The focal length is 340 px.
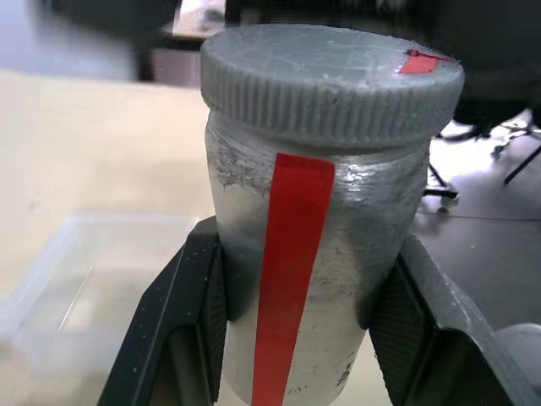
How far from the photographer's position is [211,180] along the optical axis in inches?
2.65

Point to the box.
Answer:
[76,283]

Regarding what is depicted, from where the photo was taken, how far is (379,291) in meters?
0.073

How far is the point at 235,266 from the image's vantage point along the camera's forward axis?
70 mm

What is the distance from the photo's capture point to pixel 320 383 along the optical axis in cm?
8.6

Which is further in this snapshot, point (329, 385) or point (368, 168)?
point (329, 385)

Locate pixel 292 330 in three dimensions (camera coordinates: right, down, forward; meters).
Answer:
(0.005, 0.027, 0.072)

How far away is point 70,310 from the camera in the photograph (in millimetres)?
211

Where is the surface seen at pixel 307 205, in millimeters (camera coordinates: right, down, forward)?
(6, 0, 57)

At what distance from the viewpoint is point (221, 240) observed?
0.073 meters

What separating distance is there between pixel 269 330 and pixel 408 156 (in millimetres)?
46

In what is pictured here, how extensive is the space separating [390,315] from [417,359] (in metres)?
0.012

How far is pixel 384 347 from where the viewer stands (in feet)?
0.247

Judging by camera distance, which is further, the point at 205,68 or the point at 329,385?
the point at 329,385

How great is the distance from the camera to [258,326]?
0.243 ft

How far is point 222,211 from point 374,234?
0.029 metres

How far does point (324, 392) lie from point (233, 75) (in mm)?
83
